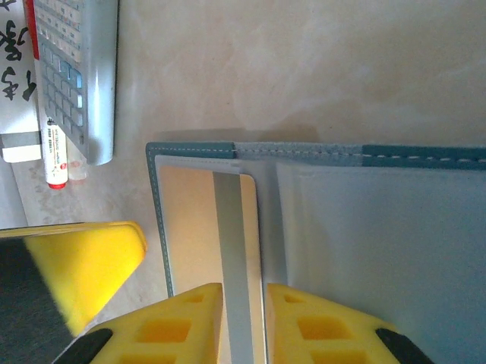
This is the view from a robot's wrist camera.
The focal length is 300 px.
Input: depth from camera for the silver calculator
Measure in millimetres. A rough figure will do. Format: JSON
Output: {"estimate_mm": 138}
Input: How far should the hand move laterally to line up with the silver calculator, in millimetres? A rough figure will do. Format: JSON Use signs: + is left.
Output: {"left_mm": 78}
Input: you need to point at the silver calculator - up or down in your camera picture? Format: JSON
Output: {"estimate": "up"}
